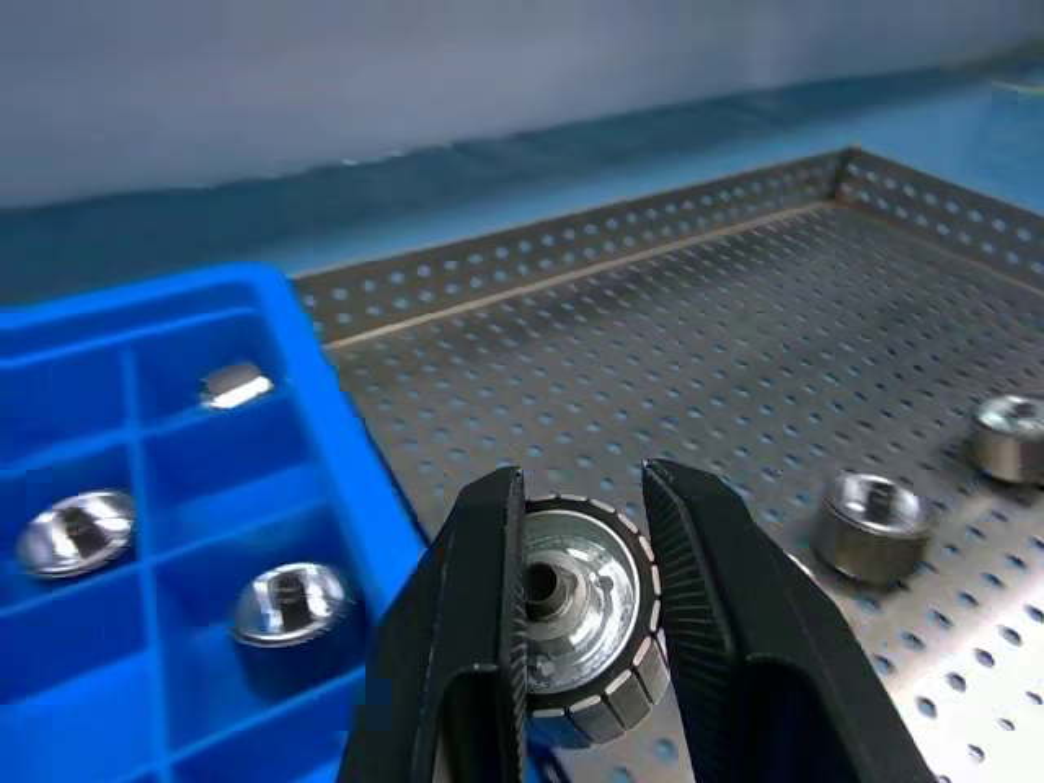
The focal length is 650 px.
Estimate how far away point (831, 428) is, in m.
0.289
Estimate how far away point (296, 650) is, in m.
0.174
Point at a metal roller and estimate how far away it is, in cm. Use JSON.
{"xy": [875, 529], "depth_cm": 22.4}
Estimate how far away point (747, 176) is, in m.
0.437
